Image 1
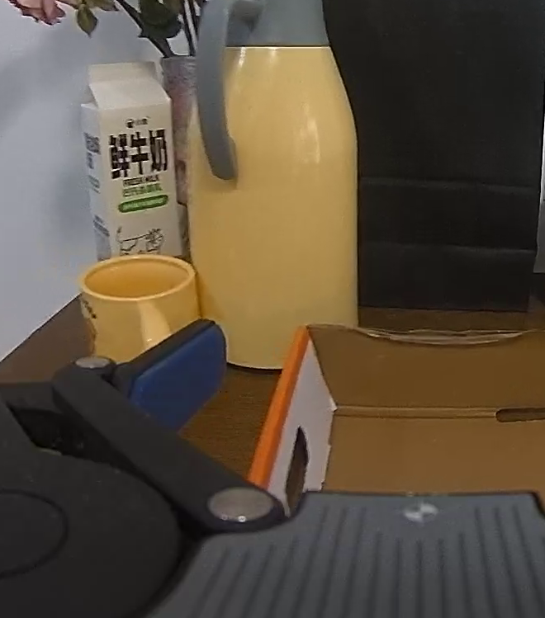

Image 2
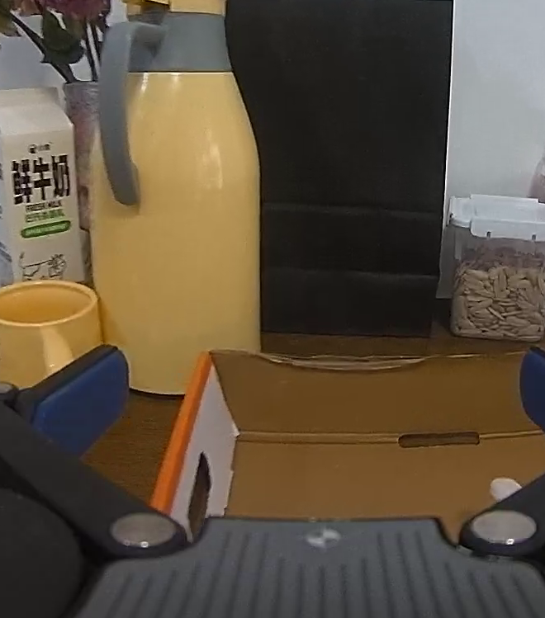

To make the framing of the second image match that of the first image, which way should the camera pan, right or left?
left

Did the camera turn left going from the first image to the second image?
no

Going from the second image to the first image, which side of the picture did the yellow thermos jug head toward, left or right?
right

